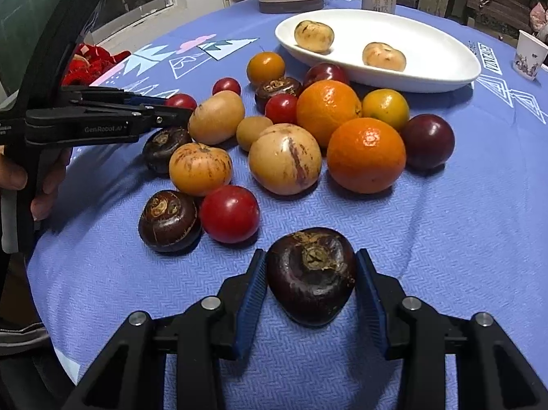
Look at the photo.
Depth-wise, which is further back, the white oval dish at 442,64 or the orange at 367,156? the white oval dish
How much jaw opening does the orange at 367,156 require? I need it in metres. 0.044 m
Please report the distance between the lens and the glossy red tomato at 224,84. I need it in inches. 8.0 in
